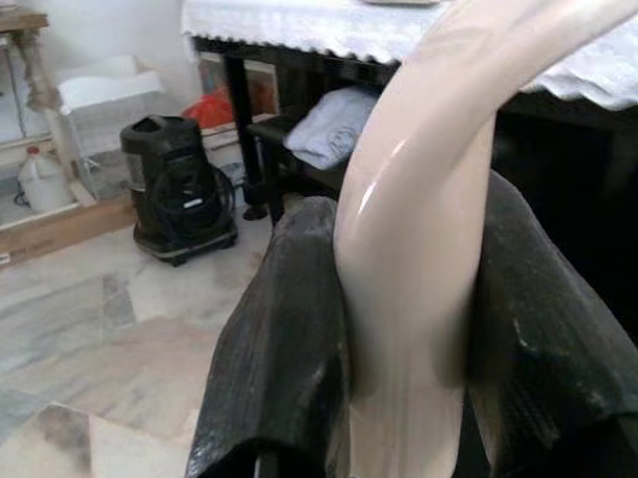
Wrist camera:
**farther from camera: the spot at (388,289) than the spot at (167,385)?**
no

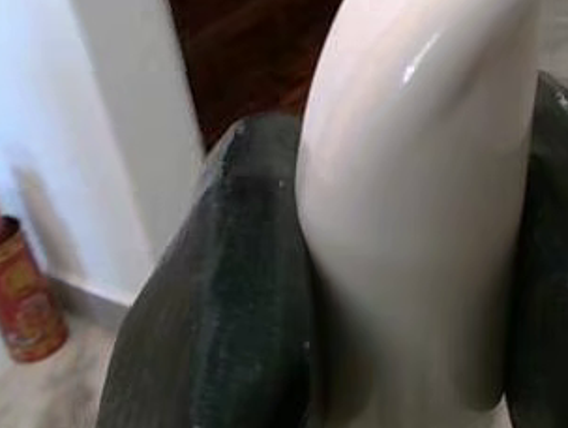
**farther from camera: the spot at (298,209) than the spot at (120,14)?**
no

